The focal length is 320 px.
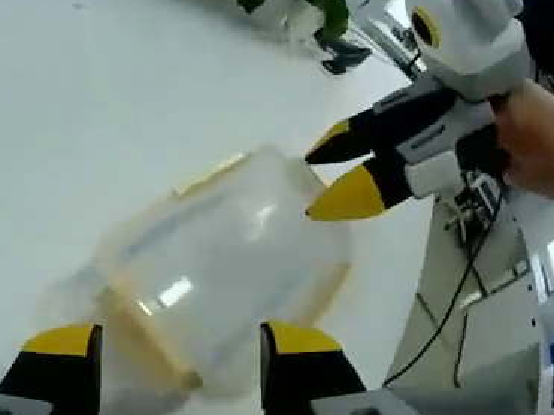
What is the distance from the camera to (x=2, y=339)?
0.388ft

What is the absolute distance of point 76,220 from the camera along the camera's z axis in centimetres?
18.6

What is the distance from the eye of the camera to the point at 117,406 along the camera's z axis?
0.144 meters

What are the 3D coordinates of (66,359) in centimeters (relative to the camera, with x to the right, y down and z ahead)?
(-6.1, 5.0, 7.5)

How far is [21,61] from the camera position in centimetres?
20.8

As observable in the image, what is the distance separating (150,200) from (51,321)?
120 mm

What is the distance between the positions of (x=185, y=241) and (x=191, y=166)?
7.7 centimetres

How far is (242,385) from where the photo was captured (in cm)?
20.3

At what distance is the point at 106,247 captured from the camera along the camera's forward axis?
0.191 metres

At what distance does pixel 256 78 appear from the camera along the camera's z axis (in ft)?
1.430

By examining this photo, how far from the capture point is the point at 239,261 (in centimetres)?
25.4

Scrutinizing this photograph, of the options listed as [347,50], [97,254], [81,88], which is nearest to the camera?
[97,254]

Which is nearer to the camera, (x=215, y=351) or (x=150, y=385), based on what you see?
(x=150, y=385)

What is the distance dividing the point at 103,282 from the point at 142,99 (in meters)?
0.191

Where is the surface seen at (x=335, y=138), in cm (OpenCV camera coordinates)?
(4.7, -5.2, 24.1)

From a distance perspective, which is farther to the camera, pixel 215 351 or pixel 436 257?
pixel 436 257

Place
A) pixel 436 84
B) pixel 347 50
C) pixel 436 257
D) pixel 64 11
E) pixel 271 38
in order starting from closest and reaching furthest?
pixel 436 84
pixel 64 11
pixel 271 38
pixel 347 50
pixel 436 257

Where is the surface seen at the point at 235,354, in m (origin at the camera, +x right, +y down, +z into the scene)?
(-0.025, 0.107, 0.212)

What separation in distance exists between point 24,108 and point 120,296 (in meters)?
0.179

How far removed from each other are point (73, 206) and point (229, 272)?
127mm

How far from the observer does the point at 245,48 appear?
1.572 feet

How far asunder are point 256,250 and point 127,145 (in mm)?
142

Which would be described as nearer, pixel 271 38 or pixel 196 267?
pixel 196 267
